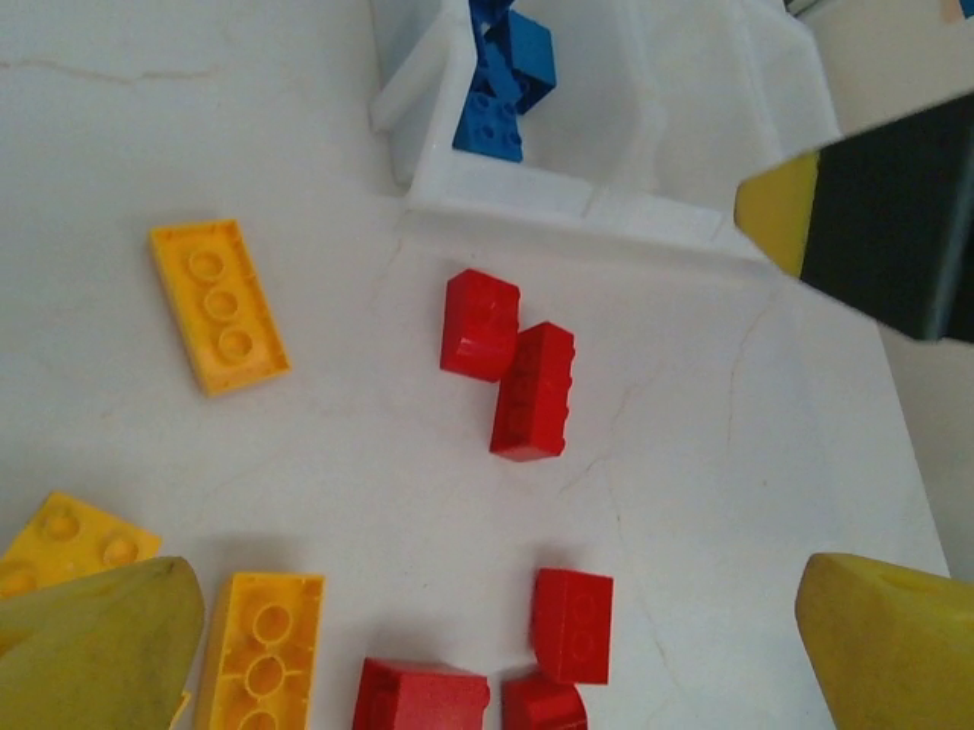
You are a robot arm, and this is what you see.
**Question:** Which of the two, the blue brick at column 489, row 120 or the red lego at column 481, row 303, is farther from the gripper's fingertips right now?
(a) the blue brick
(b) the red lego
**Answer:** (a)

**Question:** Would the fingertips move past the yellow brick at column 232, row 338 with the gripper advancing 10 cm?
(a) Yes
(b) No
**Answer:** (b)

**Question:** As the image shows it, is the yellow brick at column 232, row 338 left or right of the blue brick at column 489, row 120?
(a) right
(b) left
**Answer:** (b)

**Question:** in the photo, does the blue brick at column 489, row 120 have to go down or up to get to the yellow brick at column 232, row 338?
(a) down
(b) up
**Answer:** (a)

